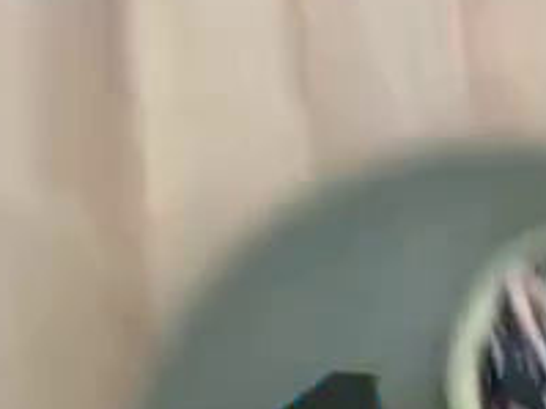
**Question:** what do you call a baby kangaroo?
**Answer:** A joey

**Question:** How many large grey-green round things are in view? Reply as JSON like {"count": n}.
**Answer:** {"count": 1}

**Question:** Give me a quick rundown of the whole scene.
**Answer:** A blurry close-up of a pale wood-like surface with a big grey-green round item, probably a plate, running off the lower right. A pale-rimmed round thing with dark and pinkish contents sits on it at the right edge, and a small black shape pokes in at the bottom.

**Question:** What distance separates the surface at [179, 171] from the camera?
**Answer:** about 25.9 centimeters

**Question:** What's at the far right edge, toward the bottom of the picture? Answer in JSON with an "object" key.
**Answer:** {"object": "round item with a pale greenish rim and dark, pinkish-streaked contents, partly cut off"}

